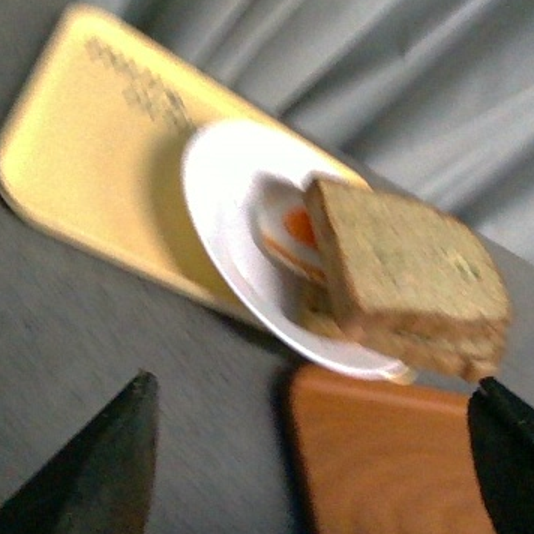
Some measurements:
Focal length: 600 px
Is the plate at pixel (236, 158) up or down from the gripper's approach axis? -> It's down in the gripper's frame.
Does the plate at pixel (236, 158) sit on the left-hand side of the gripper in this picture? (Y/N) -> Y.
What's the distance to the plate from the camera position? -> 434 millimeters, roughly.
